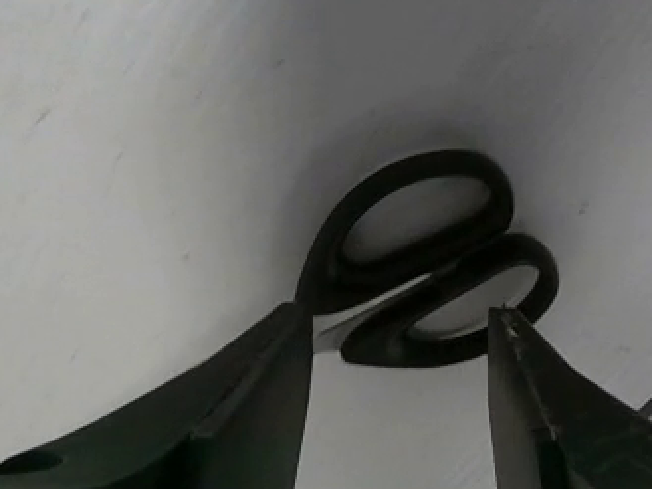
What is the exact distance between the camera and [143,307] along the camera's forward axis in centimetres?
20.3

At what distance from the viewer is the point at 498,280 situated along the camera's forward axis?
20.7 cm

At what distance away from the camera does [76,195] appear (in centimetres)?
18.2

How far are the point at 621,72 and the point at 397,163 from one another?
0.057 meters

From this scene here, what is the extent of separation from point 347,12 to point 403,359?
3.78 inches

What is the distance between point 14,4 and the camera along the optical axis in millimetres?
157

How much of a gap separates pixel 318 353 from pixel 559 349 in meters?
0.073

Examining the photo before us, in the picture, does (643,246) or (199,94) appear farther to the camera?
(643,246)

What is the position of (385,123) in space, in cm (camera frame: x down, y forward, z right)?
(-2.8, 17.8, 1.4)

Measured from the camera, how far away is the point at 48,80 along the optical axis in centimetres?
16.6

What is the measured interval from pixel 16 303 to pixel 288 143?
0.078 m

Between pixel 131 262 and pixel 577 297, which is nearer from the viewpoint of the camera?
pixel 131 262

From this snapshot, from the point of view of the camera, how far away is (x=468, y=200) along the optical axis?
191 millimetres

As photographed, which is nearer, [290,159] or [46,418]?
[290,159]

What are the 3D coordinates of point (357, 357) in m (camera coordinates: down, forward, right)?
(0.030, 0.211, 0.009)

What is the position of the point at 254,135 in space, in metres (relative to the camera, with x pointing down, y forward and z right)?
(-0.024, 0.177, -0.015)

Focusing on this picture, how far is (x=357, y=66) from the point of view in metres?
0.169

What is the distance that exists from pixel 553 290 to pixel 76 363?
12.7cm

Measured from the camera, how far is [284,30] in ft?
0.536

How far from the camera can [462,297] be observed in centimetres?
21.0

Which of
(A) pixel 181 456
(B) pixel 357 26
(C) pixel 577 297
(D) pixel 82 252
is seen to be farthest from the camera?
(C) pixel 577 297

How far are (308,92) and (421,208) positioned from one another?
42mm

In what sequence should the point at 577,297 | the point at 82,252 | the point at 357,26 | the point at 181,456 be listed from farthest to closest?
the point at 577,297 → the point at 82,252 → the point at 357,26 → the point at 181,456
